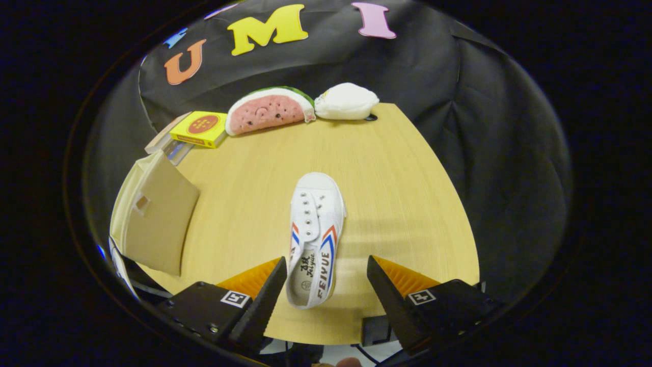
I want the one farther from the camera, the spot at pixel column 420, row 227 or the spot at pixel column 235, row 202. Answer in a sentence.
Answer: When the spot at pixel column 420, row 227 and the spot at pixel column 235, row 202 are compared by camera distance, the farther is the spot at pixel column 235, row 202.
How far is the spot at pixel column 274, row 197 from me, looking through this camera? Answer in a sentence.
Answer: The spot at pixel column 274, row 197 has a depth from the camera of 30.2 centimetres.
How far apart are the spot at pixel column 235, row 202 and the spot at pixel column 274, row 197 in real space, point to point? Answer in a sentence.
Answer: In the real scene, the spot at pixel column 235, row 202 and the spot at pixel column 274, row 197 are separated by 9.0 centimetres, point to point.
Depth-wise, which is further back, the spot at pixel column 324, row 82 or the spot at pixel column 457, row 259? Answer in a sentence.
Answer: Of the pair the spot at pixel column 324, row 82 and the spot at pixel column 457, row 259, the one farther out is the spot at pixel column 324, row 82.
